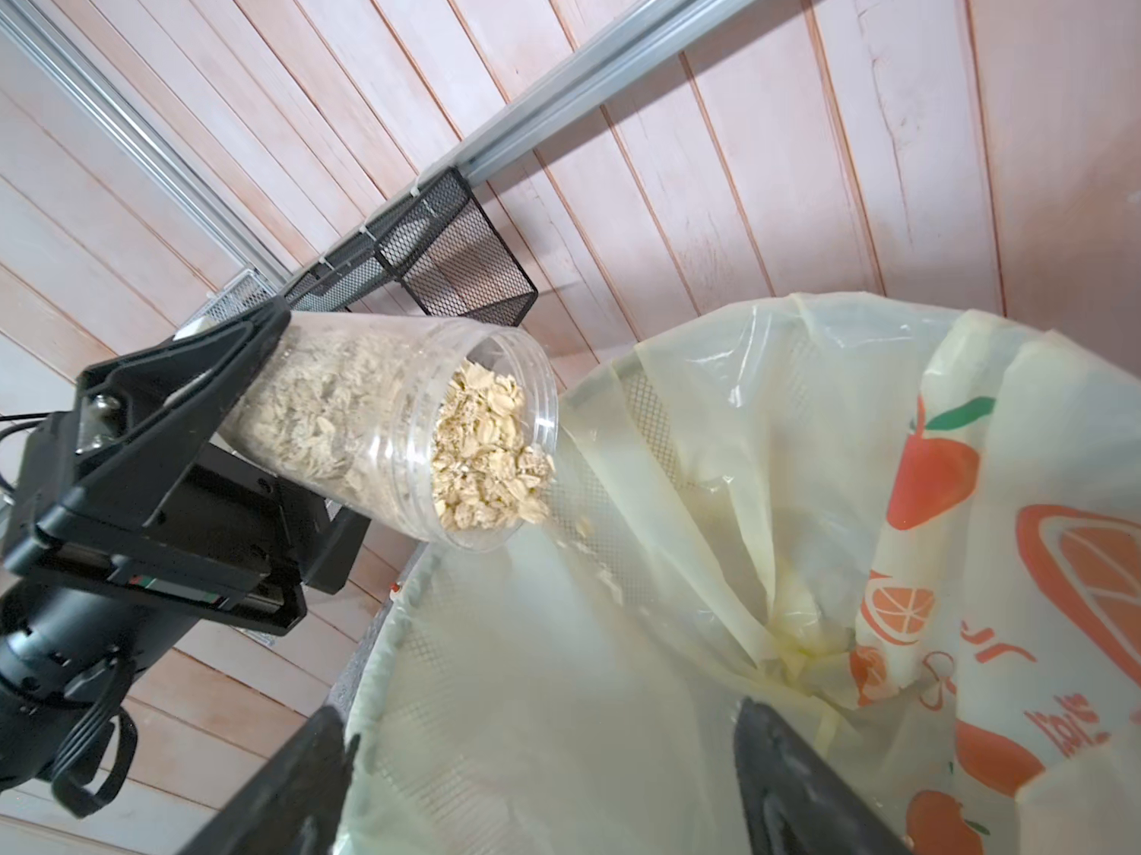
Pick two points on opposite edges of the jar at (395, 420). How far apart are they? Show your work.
Actual size: about 6.0 cm
Endpoints: (354, 509), (444, 317)
Apparent size = sqrt((444 - 354)^2 + (509 - 317)^2) = 212 px
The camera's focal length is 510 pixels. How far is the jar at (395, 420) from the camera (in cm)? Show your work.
Distance from the camera = focal length * actual size / apparent size = 510 * 6.0 / 212 = 14.4 cm
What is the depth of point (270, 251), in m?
0.72
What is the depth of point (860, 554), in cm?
26.5
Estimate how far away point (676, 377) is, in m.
0.25
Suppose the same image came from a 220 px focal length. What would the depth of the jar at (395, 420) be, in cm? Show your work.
Distance from the camera = focal length * actual size / apparent size = 220 * 6.0 / 212 = 6.2 cm
